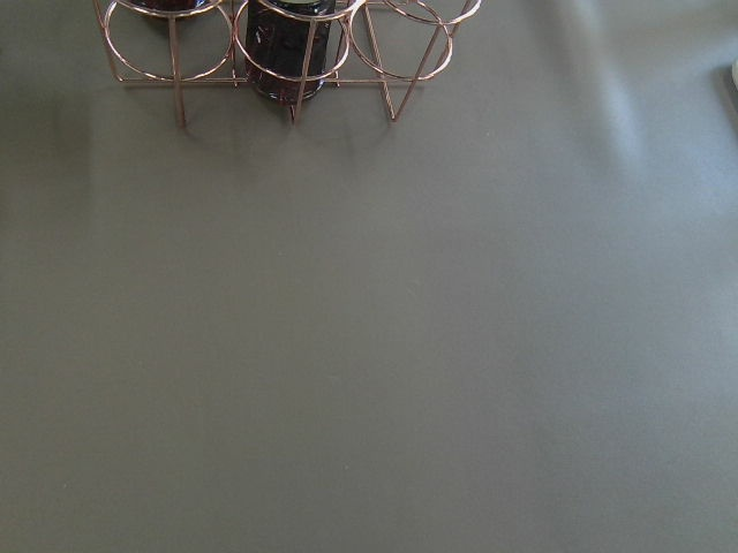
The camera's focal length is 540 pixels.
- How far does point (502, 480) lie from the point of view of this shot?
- Somewhere near 15.3 inches.
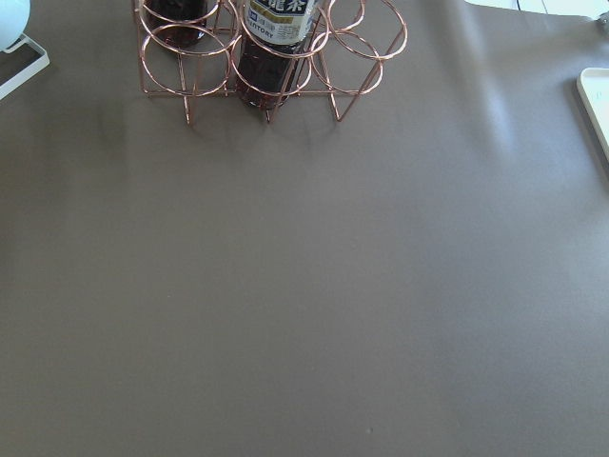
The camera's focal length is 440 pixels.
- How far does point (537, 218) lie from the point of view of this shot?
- Somewhere near 22.7 inches.
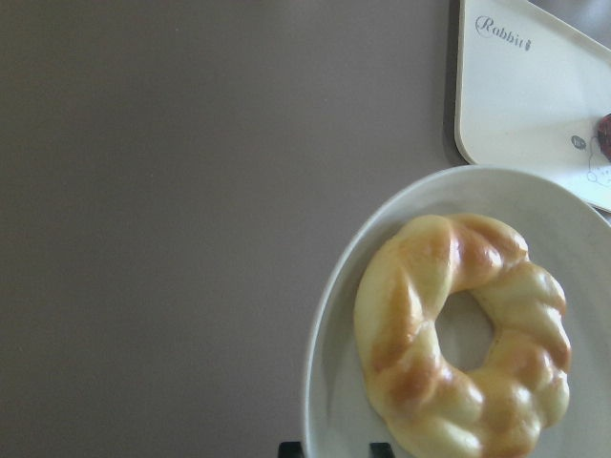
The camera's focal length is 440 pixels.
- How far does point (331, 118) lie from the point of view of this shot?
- Somewhere near 15.1 inches.
